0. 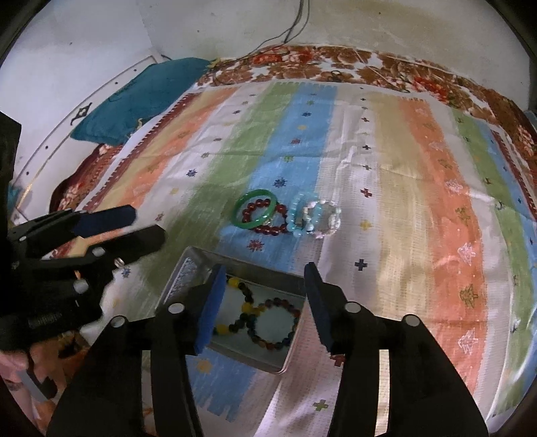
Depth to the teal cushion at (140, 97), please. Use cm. 59.9 cm
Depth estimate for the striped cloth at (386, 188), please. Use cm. 28.6 cm
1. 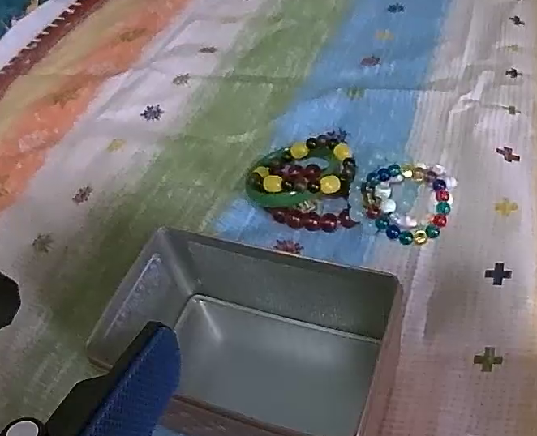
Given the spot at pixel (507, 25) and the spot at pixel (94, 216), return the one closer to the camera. the spot at pixel (94, 216)
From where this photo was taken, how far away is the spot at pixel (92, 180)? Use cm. 42.1 cm
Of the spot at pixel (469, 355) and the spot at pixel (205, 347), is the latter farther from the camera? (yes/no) yes
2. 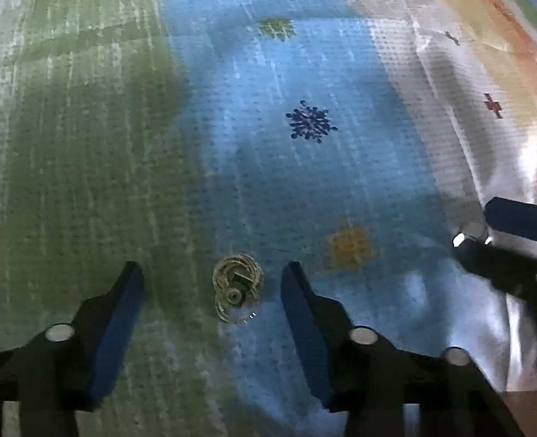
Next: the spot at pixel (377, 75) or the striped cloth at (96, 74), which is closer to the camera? the striped cloth at (96, 74)
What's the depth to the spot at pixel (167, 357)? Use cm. 10.7 cm
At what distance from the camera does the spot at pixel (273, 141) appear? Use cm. 14.2 cm
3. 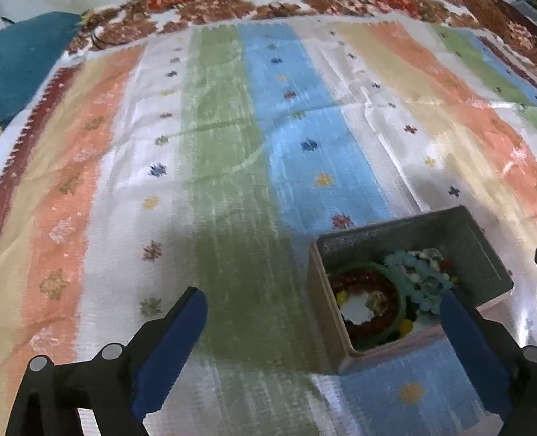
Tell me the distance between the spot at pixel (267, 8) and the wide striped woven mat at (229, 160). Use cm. 57.3 cm
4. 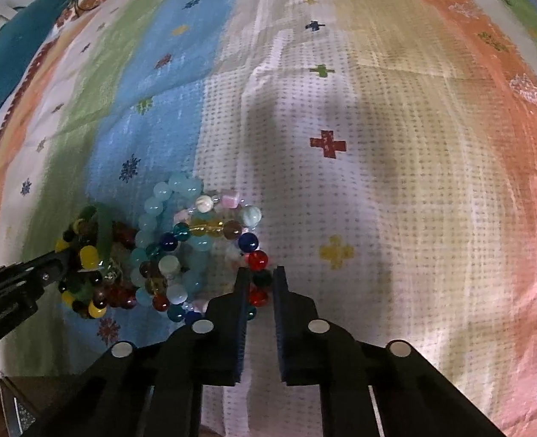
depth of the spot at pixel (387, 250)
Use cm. 11.6 cm
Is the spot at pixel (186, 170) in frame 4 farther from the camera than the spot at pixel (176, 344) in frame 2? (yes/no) yes
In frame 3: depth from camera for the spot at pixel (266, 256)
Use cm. 27.4 cm
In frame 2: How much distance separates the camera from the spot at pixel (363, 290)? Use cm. 13.3 cm
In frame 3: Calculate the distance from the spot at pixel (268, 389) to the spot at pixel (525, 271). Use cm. 27.9 cm
